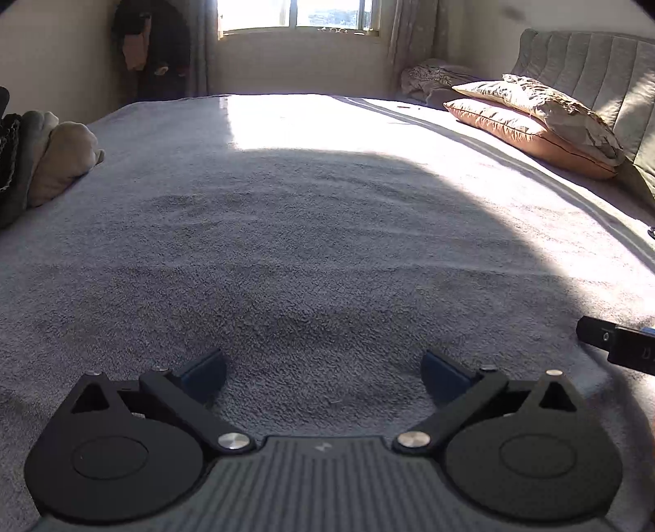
Check whether the camera can see a grey fleece blanket. Reply YES or NO. Answer: YES.
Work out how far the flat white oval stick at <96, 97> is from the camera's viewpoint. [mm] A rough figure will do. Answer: Can't see any flat white oval stick.
